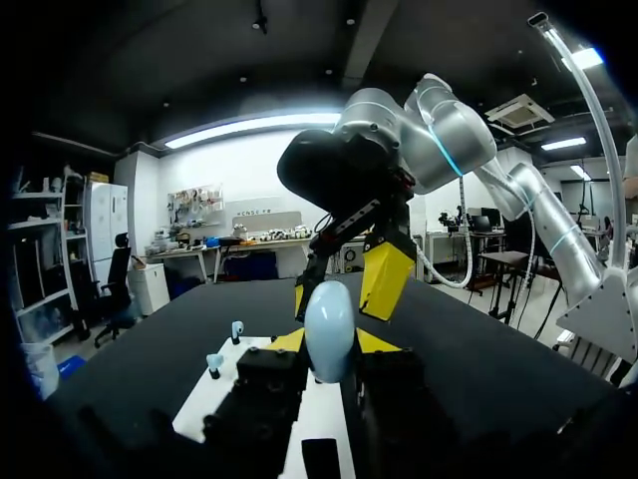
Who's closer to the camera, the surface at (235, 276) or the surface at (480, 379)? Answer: surface at (480, 379)
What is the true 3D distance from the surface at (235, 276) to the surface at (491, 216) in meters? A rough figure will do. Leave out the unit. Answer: 4.2
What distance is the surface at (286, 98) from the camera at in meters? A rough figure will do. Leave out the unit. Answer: 2.4
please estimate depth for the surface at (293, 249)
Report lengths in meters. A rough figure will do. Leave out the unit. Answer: 3.0
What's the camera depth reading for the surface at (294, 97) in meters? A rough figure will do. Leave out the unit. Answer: 2.4
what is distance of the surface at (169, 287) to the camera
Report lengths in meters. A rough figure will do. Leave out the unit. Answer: 2.3
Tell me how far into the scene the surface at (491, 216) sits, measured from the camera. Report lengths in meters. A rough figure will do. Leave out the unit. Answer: 2.9
